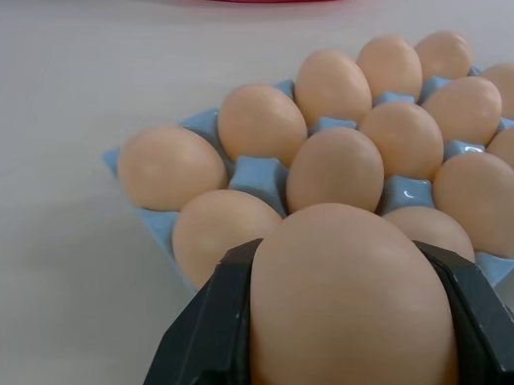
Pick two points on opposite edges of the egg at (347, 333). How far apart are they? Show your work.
Actual size: about 3.4 cm
Edge pixels: (250, 333), (452, 333)
Size in pixels = 452 - 250 = 202 px
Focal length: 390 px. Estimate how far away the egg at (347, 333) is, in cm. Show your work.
Depth = focal length * actual size / size in pixels = 390 * 3.4 / 202 = 6.6 cm
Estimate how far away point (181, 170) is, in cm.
14.4
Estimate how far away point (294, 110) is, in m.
0.170
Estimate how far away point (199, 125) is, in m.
0.169
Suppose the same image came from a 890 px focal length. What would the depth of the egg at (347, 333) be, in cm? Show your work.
Depth = focal length * actual size / size in pixels = 890 * 3.4 / 202 = 15.0 cm
